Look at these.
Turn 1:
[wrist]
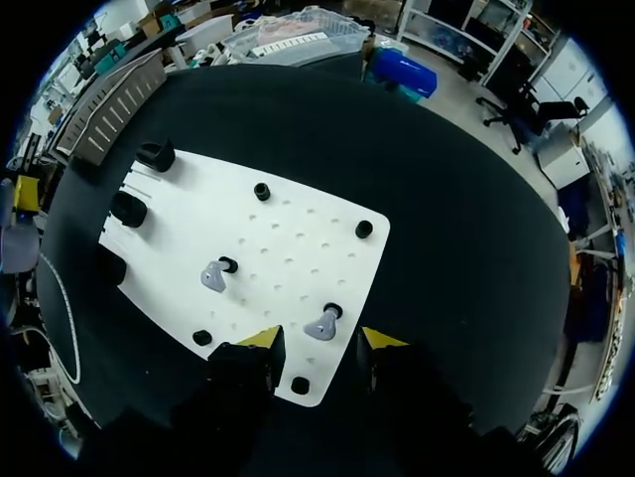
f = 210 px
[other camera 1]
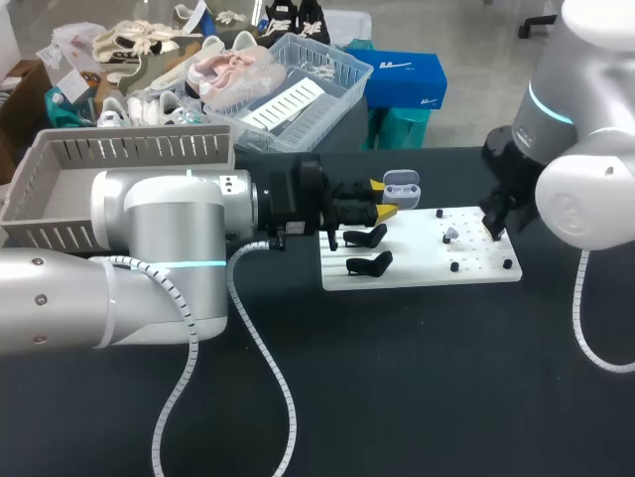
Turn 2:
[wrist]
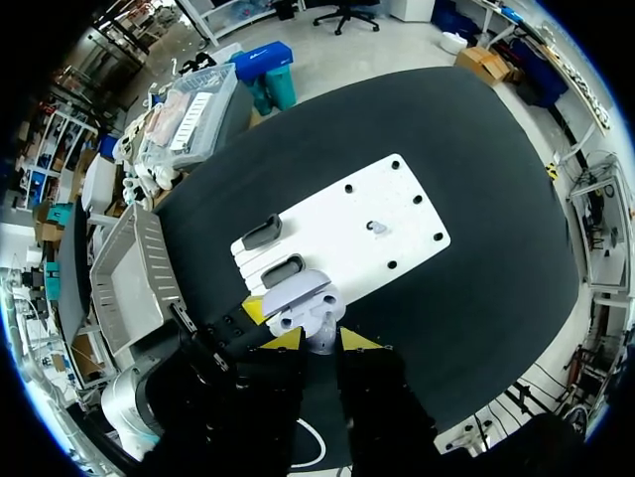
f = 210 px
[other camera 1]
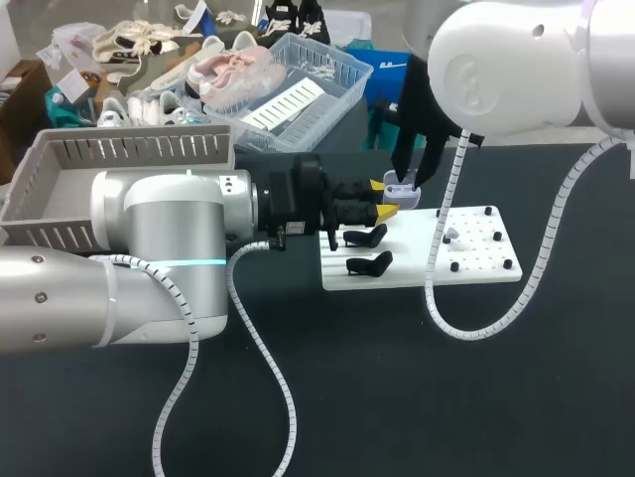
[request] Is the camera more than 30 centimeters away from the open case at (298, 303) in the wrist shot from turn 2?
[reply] no
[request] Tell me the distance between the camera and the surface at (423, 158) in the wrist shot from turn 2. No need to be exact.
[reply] Somewhere near 28 centimeters.
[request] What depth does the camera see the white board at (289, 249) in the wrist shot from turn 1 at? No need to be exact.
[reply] Around 15 centimeters.
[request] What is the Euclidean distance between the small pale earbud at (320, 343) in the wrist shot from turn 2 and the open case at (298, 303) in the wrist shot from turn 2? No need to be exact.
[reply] Just about 3 centimeters.
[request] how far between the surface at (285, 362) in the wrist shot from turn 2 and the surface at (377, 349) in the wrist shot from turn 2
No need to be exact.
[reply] Approximately 4 centimeters.
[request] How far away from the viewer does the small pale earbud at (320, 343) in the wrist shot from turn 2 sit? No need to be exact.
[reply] 11 centimeters.
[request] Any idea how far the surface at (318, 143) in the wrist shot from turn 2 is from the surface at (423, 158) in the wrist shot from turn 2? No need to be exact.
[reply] That's roughly 17 centimeters.
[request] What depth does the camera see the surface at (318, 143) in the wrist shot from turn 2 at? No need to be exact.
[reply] Approximately 31 centimeters.
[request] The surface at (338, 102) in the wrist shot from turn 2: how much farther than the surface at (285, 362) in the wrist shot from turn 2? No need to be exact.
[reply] It's 23 centimeters deeper.
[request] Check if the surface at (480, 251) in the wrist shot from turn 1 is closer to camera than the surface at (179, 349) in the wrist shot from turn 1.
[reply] no
